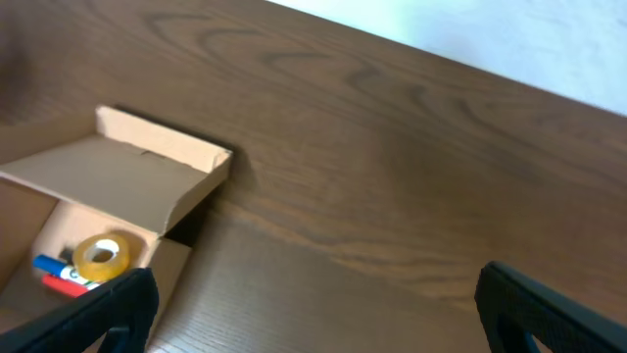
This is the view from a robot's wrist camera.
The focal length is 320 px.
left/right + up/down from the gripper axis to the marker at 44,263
Left 30.7 cm / down 17.1 cm.
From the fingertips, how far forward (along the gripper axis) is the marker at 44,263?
~21.3 cm.
